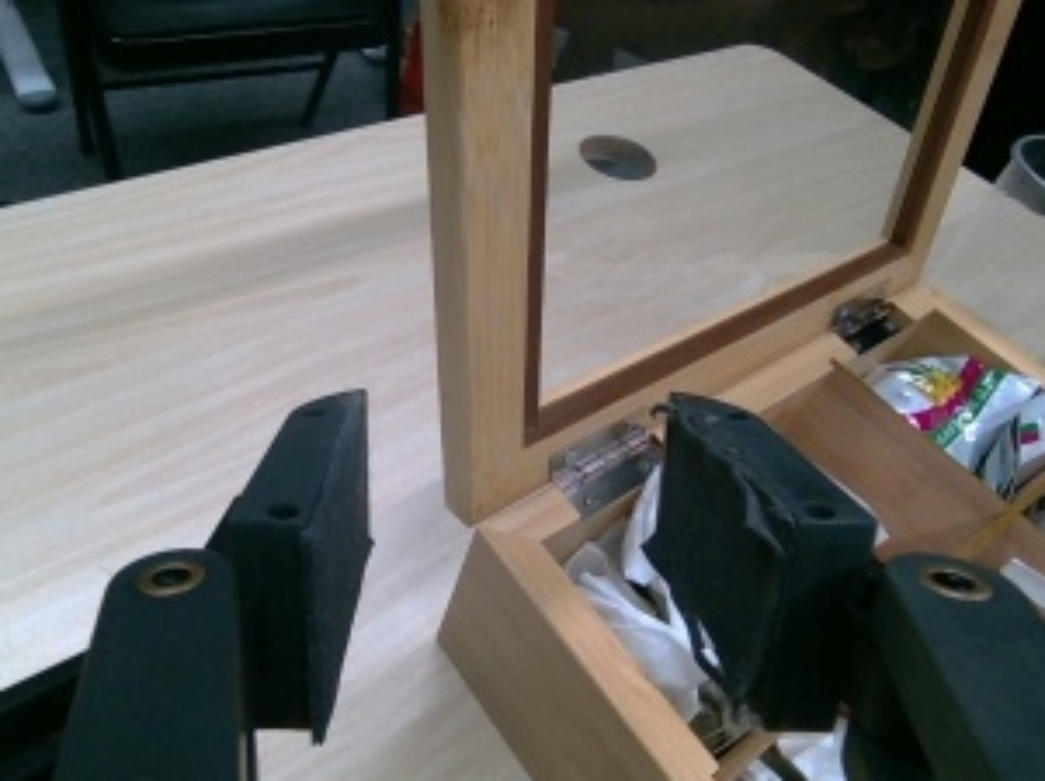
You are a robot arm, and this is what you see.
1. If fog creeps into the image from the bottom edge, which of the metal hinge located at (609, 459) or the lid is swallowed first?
the metal hinge
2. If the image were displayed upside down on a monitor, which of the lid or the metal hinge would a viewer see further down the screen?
the lid
